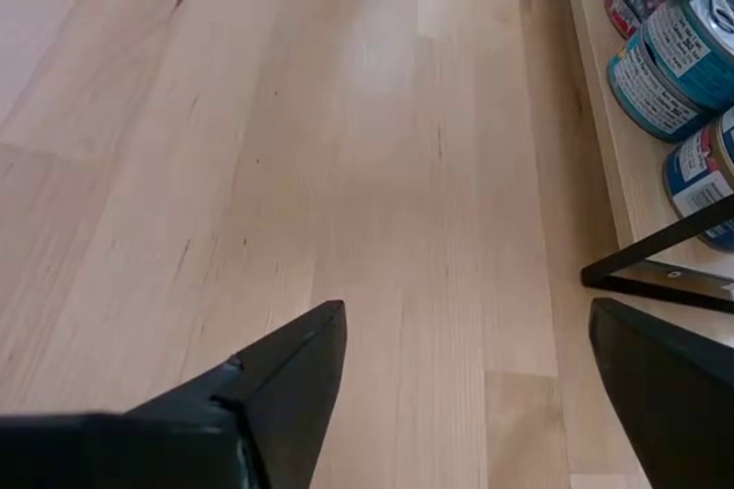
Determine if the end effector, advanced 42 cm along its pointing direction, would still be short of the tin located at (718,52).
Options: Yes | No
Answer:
No
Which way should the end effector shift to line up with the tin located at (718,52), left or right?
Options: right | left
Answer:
right
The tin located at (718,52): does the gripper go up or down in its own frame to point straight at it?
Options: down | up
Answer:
up
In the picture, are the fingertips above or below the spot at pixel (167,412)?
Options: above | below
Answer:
above
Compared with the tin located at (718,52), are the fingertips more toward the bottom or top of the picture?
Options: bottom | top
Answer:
bottom
